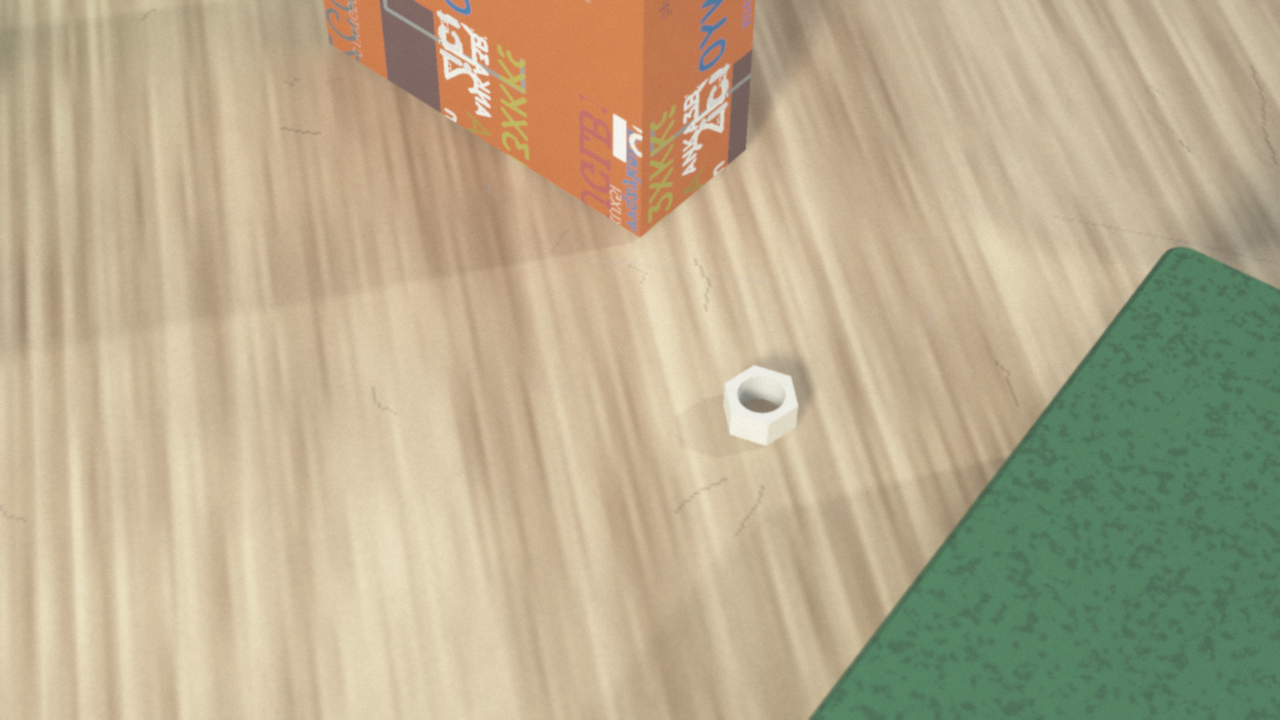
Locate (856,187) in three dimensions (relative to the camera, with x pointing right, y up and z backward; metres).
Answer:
(0.034, 0.027, -0.347)

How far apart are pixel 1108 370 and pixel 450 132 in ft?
0.418

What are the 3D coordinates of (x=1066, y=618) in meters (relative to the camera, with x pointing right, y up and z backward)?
(0.048, -0.029, -0.247)

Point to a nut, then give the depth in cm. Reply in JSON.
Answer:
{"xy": [765, 389], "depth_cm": 31.6}

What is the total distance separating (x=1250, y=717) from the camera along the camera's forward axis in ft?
0.782

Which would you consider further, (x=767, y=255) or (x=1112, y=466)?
(x=767, y=255)

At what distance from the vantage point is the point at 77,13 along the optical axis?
37.2cm

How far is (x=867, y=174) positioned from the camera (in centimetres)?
34.8

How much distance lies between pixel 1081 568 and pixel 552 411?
92 millimetres

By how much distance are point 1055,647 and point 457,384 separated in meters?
0.108

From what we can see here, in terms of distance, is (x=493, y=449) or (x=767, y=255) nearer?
(x=493, y=449)

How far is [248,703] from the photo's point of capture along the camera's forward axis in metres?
0.283

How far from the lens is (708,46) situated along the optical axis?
323 millimetres

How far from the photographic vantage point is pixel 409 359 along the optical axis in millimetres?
322

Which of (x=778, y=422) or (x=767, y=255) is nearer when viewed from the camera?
(x=778, y=422)

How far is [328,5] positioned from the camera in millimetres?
359

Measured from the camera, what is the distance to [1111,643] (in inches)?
9.63

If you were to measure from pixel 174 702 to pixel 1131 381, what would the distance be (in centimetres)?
12.9
